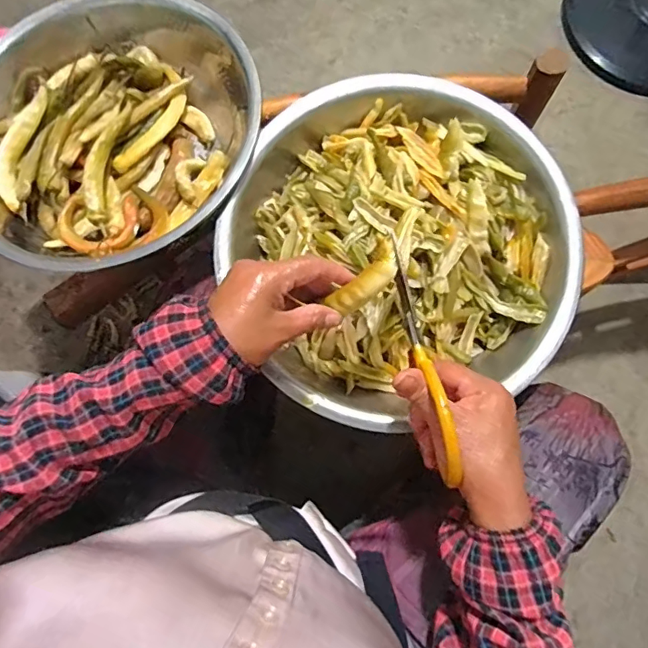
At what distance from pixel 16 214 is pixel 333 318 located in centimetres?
40.0

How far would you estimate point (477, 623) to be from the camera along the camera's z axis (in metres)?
0.340

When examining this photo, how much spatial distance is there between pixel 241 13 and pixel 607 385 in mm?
1106

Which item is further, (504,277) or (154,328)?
(504,277)

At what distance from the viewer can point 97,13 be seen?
0.591m

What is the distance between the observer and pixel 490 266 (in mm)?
514

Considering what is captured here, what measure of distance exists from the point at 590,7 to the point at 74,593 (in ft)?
4.731

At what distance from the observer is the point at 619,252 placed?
75.7 cm

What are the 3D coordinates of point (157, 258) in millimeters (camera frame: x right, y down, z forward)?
(-209, -82, 632)

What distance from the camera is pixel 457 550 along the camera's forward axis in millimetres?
356

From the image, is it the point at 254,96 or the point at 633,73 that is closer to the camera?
the point at 254,96

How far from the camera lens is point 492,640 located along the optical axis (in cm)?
32.9

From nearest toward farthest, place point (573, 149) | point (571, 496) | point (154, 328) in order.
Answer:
point (154, 328) → point (571, 496) → point (573, 149)

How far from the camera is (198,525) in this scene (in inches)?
14.06

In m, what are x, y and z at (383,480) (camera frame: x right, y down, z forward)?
(0.098, 0.258, 0.833)

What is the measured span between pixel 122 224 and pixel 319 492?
535mm

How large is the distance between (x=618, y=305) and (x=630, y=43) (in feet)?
2.074

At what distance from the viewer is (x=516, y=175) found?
51.7 centimetres

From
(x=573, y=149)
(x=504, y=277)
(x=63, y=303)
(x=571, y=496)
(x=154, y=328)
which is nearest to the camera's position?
(x=154, y=328)

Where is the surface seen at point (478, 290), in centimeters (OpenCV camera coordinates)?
(15.9, -3.4, 51.8)

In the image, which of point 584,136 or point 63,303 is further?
point 584,136

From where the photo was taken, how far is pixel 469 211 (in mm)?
512

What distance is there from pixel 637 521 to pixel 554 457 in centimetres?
57.9
